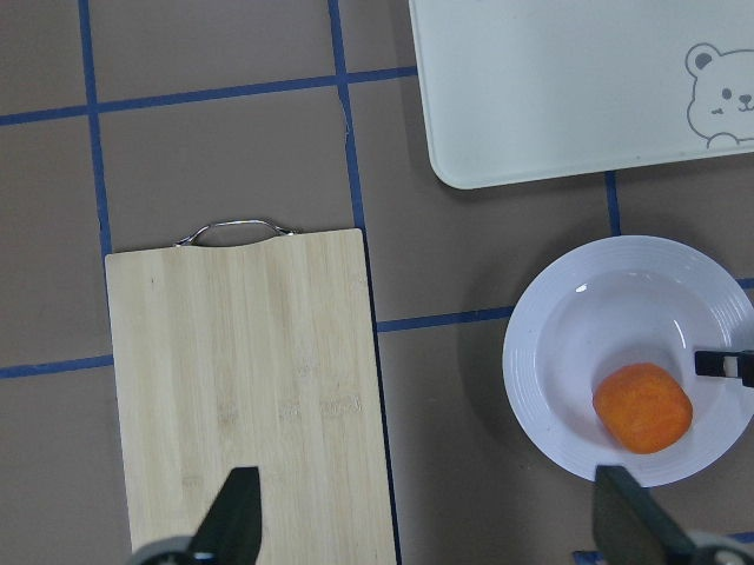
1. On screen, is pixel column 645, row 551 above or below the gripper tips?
below
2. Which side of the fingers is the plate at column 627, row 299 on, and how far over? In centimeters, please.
right: 21.2 centimeters
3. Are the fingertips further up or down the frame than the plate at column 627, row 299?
down
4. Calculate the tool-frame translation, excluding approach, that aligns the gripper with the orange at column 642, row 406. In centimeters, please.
right: 20.2 centimeters / down: 7.6 centimeters
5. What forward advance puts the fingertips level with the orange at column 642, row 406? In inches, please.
11.3 inches
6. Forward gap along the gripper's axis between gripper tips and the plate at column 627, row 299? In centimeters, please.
34.6 centimeters
